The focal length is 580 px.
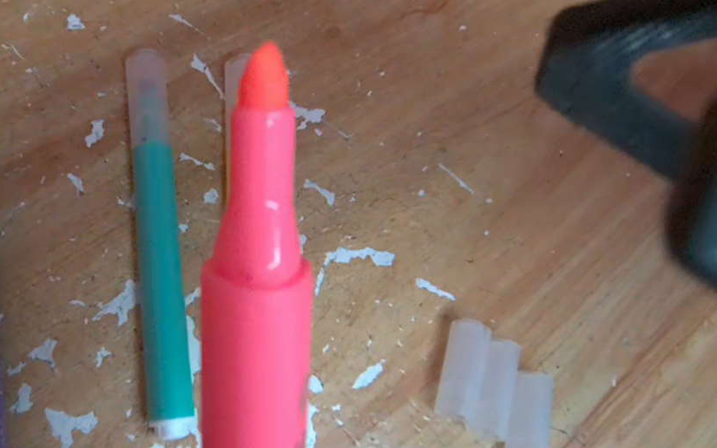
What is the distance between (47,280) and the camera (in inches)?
7.39

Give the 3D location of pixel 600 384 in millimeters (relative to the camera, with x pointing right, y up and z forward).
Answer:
(102, -66, 283)

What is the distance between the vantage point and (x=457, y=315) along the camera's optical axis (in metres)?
0.260

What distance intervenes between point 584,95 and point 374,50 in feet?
0.562

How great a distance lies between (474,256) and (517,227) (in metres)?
0.029

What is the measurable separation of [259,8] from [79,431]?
17.9 centimetres

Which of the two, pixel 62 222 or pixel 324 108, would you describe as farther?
pixel 324 108

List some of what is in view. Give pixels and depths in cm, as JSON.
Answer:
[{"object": "green pen", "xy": [162, 274], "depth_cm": 19.6}, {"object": "pink pen", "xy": [255, 312], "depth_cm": 7.1}]

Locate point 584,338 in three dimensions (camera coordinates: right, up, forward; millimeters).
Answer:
(97, -48, 287)

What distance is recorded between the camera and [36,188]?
194 millimetres

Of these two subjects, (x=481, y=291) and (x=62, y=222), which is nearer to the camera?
(x=62, y=222)

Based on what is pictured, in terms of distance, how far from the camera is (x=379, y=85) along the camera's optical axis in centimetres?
27.4

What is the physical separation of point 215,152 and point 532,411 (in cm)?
15.9

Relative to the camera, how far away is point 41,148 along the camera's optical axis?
198 millimetres

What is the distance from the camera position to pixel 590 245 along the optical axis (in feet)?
0.994

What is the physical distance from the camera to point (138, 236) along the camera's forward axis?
20.0 centimetres

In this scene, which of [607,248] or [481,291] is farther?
[607,248]

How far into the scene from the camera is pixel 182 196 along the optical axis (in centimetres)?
21.8
